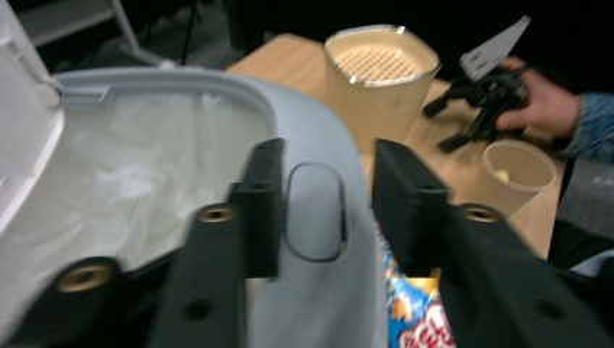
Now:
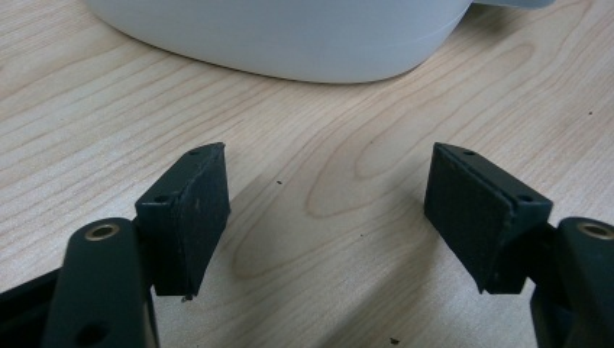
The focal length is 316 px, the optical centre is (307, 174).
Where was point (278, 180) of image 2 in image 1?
out of view
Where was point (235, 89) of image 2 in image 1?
out of view
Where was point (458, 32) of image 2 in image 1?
out of view
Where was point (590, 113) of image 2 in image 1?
out of view
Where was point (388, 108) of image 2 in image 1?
out of view
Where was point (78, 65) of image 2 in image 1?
out of view
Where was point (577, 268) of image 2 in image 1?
on the gripper
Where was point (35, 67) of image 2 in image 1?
out of view
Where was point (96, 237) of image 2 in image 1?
on the gripper
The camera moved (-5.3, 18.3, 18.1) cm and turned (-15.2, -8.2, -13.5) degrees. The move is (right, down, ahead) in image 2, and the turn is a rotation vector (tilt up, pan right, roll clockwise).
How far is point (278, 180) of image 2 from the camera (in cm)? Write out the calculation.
Match in image 1: out of view, so can't triangulate
Depth: about 11.1 cm
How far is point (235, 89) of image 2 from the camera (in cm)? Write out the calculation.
Match in image 1: out of view, so can't triangulate
Depth: about 12.9 cm
